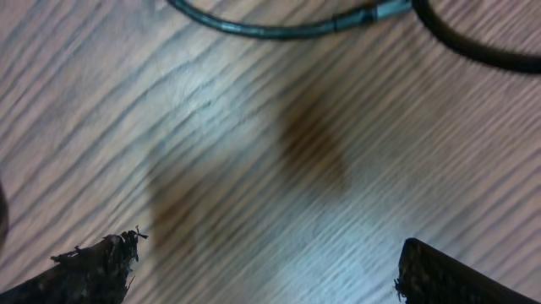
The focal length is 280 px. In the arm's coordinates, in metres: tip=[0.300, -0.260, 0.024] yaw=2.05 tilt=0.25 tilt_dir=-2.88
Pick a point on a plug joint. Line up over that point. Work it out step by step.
Plug joint: pixel (287, 30)
Where the gripper would land: (264, 211)
Gap right in the image ≈ 0.010 m
Gap up in the image ≈ 0.079 m
Image right, in the arm's axes = (cos(yaw), sin(yaw)) = (cos(2.05), sin(2.05)) = (-0.461, 0.887)
Image up, in the arm's axes = (-sin(yaw), cos(yaw)) = (-0.887, -0.461)
Move = gap right × image right + gap up × image up = 0.010 × (-0.461, 0.887) + 0.079 × (-0.887, -0.461) = (-0.075, -0.028) m
Target = tip + move = (0.300, -0.260) + (-0.075, -0.028) = (0.225, -0.288) m
Distance to move = √((-0.075)² + (-0.028)²) = 0.080 m
Lined up to begin with (within 0.02 m)? 0.080 ≥ 0.02, so no
